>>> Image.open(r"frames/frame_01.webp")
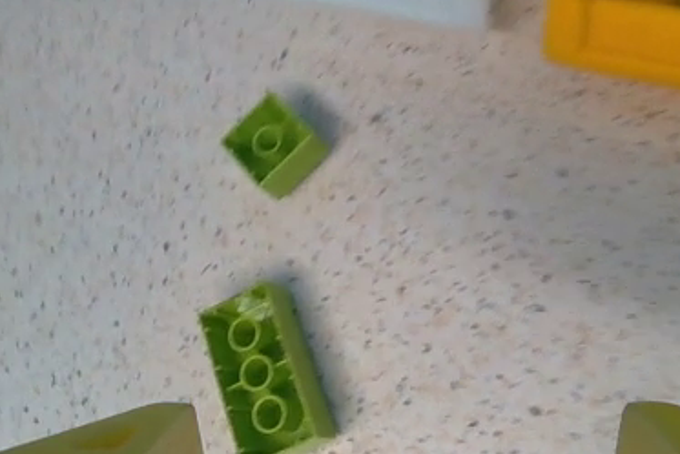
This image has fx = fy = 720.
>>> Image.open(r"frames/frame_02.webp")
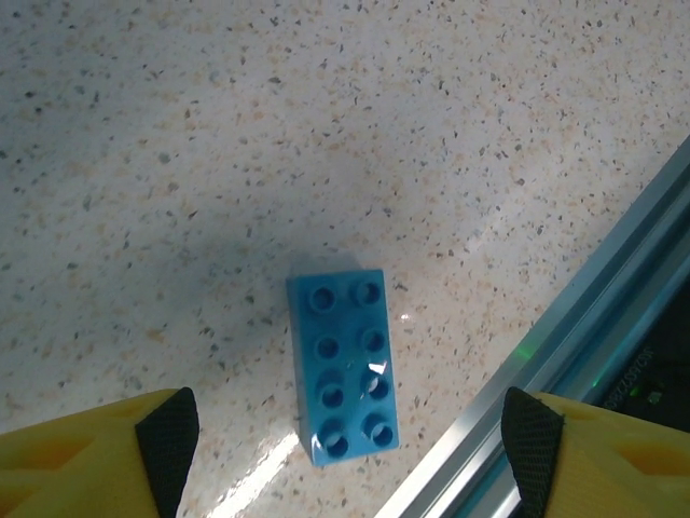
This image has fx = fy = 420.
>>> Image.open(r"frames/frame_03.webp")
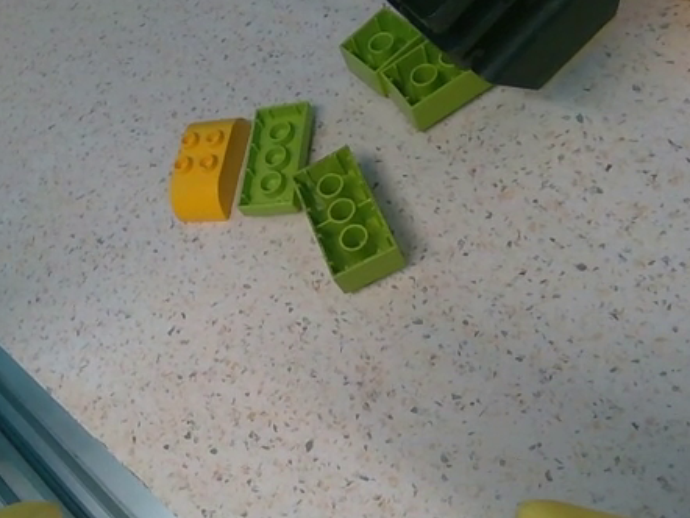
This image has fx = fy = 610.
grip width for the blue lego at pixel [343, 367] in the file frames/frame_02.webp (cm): 3.3
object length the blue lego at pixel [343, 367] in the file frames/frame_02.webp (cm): 6.2
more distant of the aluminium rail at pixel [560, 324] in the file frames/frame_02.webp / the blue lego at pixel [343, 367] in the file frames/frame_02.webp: aluminium rail
